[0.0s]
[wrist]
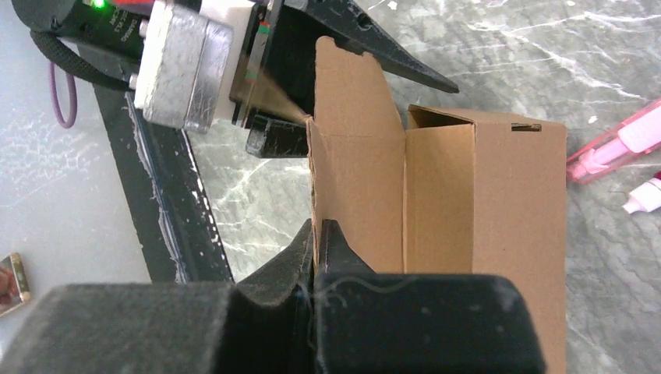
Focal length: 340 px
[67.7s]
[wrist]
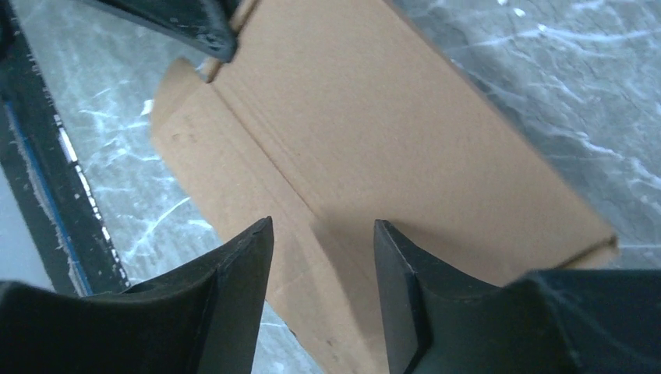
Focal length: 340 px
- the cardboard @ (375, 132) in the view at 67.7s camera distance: 14.7cm
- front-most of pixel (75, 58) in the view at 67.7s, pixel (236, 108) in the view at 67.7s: Pixel (236, 108) in the view at 67.7s
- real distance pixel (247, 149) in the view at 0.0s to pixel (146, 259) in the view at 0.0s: 30.9cm
